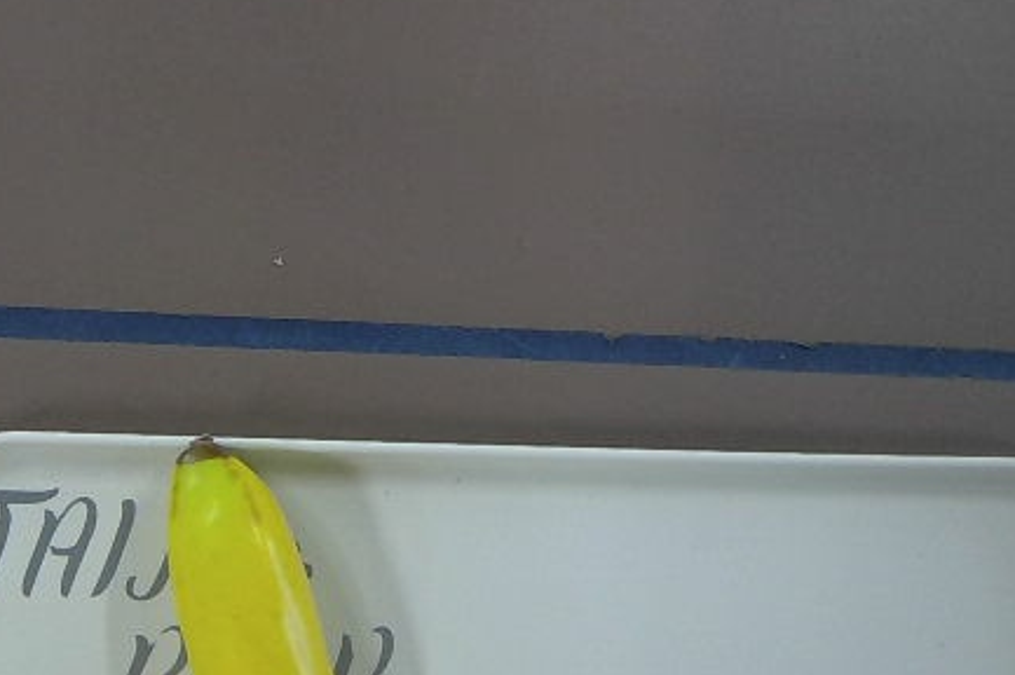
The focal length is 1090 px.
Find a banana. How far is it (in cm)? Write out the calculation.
Position in the image: (244, 601)
Opposite edges: (184, 637), (314, 604)
Apparent span = √((314 - 184)² + (637 - 604)²) = 134 px
Actual span ≈ 3.6 cm
Distance = focal length × actual span / apparent span = 1090 × 3.6 / 134 = 29.3 cm
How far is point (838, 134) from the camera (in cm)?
37.1
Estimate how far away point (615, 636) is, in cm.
33.3
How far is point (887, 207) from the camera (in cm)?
36.7
